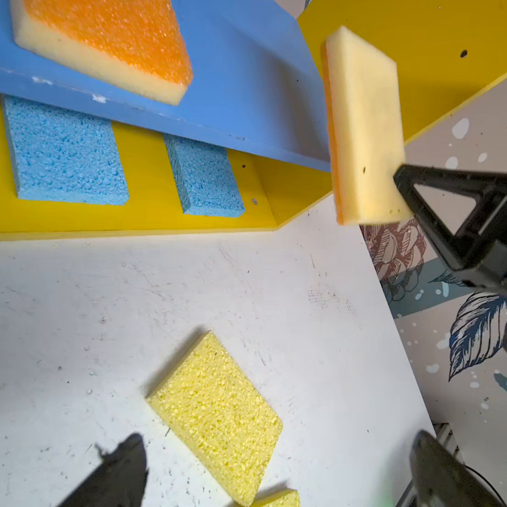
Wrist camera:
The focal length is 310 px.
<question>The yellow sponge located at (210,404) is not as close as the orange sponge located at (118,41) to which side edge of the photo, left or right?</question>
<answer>left</answer>
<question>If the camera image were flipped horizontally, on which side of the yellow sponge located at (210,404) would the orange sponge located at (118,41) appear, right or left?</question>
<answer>right</answer>
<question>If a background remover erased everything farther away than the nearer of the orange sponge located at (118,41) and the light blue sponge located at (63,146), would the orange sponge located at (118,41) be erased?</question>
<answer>no</answer>
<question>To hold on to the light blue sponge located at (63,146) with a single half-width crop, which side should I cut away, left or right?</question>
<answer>right</answer>
